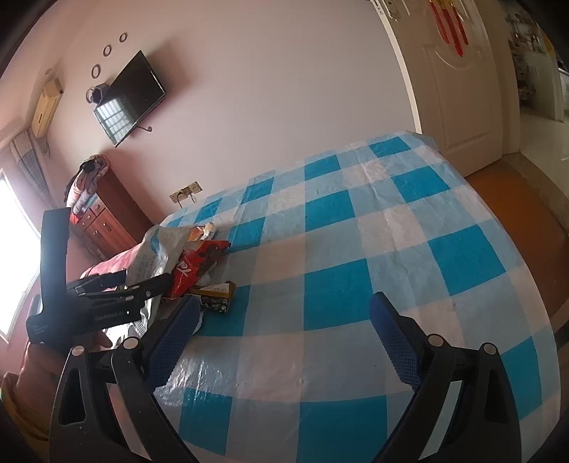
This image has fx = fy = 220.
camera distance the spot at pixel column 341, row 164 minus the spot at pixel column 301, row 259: 0.096 m
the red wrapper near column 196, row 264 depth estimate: 0.233 m
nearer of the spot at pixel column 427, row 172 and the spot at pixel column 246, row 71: the spot at pixel column 427, row 172
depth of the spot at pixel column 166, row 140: 1.338 m
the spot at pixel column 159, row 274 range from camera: 0.203 m
